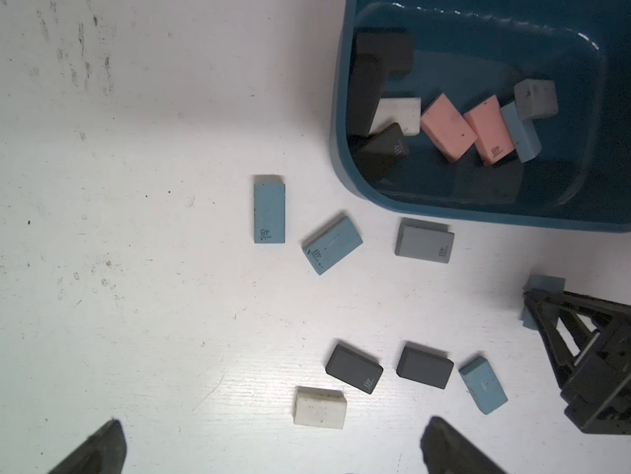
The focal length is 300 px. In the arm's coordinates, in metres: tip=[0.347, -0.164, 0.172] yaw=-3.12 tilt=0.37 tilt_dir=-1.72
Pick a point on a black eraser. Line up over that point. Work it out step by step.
Black eraser: pixel (350, 367)
Going straight down, the gripper lands at: (263, 307)
Offset right in the image ≈ 0.074 m
Offset up in the image ≈ -0.050 m
Image right, in the arm's axes = (cos(yaw), sin(yaw)) = (cos(-3.12), sin(-3.12)) = (-1.000, -0.022)
Image up, in the arm's axes = (-sin(yaw), cos(yaw)) = (0.022, -1.000)
Move = offset right · image right + offset up · image up = 0.074 · (-1.000, -0.022) + (-0.050) · (0.022, -1.000) = (-0.075, 0.048) m
Goal = tip + move = (0.347, -0.164) + (-0.075, 0.048) = (0.272, -0.116) m
Distance to move = √((-0.075)² + 0.048²) = 0.089 m
Lined up already (within 0.02 m)? 0.089 ≥ 0.02, so no
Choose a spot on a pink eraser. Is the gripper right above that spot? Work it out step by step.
Pink eraser: pixel (446, 127)
Going straight down, the gripper lands at: (263, 307)
Offset right in the image ≈ 0.144 m
Offset up in the image ≈ 0.135 m
Image right, in the arm's axes = (cos(yaw), sin(yaw)) = (cos(-3.12), sin(-3.12)) = (-1.000, -0.022)
Image up, in the arm's axes = (-sin(yaw), cos(yaw)) = (0.022, -1.000)
Move = offset right · image right + offset up · image up = 0.144 · (-1.000, -0.022) + 0.135 · (0.022, -1.000) = (-0.141, -0.138) m
Goal = tip + move = (0.347, -0.164) + (-0.141, -0.138) = (0.206, -0.302) m
Distance to move = √((-0.141)² + (-0.138)²) = 0.197 m
Lined up (within 0.02 m)? 0.197 ≥ 0.02, so no
